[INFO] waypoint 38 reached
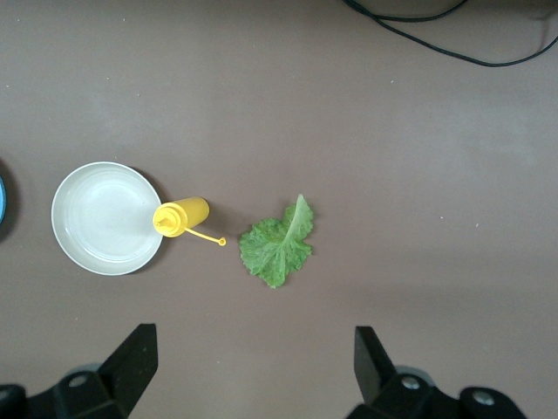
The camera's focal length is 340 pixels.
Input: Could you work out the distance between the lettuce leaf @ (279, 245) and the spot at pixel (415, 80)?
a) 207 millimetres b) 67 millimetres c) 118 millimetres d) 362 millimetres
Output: d
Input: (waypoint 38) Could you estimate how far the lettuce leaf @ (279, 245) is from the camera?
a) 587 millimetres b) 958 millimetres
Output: a
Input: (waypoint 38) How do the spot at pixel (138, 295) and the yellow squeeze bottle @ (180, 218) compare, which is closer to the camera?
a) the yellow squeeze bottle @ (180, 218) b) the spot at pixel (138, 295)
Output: a
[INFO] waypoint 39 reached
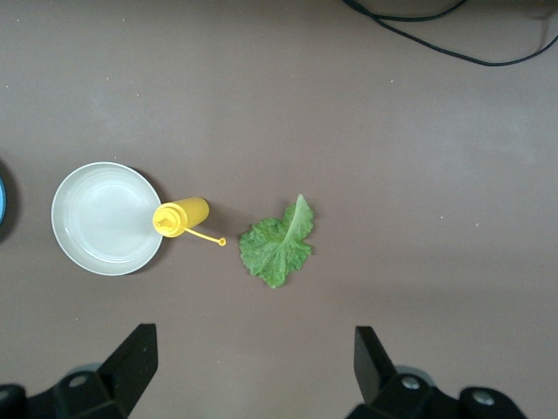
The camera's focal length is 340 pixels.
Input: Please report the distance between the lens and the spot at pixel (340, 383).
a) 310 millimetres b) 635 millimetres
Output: b
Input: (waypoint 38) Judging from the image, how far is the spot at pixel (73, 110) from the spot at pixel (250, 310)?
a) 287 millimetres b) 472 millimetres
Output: b
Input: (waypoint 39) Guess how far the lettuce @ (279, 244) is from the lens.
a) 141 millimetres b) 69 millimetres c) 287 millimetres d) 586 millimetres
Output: d
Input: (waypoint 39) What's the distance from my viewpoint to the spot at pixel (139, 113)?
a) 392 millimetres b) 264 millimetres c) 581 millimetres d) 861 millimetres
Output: c
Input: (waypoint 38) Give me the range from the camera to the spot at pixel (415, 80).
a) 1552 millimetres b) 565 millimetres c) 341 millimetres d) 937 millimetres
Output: b
